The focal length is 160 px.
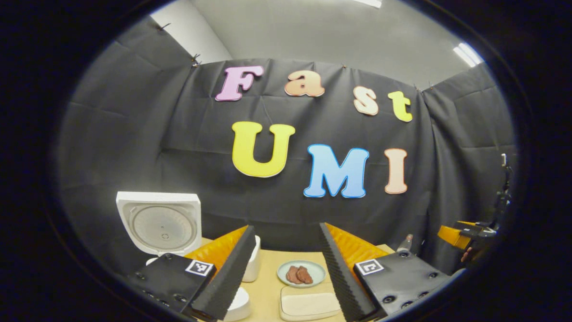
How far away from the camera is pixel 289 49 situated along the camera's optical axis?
1827 mm

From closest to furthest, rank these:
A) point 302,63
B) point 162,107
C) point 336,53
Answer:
point 162,107
point 302,63
point 336,53

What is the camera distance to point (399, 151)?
0.791 meters

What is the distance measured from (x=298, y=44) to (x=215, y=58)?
128.9cm

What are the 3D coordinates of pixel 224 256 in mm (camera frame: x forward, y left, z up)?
(87, 45, -80)

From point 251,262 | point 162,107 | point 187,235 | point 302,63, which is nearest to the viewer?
point 187,235

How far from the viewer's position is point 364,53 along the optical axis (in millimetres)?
1519

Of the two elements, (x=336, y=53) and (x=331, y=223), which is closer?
(x=331, y=223)

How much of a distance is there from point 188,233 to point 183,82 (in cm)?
118.8

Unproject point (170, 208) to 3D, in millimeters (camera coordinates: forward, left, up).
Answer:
(318, 320, -151)

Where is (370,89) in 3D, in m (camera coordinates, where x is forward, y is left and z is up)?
(0.866, -0.600, 0.575)

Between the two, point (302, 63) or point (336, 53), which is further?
point (336, 53)

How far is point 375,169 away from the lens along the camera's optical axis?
0.804m

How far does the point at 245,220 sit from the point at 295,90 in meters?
0.948

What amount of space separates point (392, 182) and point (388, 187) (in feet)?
0.144

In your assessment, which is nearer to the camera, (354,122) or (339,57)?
(354,122)

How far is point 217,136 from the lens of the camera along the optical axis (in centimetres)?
84.6

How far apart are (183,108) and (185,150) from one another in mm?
357

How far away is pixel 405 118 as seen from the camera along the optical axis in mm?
813

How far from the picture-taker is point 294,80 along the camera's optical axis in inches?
35.10

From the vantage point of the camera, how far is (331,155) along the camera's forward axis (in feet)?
2.709

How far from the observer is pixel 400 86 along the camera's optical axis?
86.7cm

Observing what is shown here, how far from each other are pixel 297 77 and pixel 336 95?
0.970 feet
